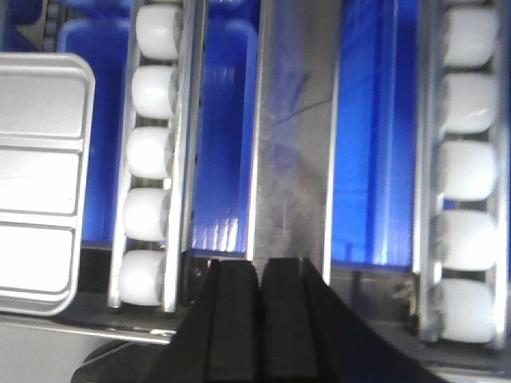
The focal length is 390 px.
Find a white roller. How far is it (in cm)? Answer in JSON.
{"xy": [140, 274], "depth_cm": 21.7}
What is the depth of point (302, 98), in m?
0.207
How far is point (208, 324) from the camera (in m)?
0.085
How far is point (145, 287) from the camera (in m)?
0.217
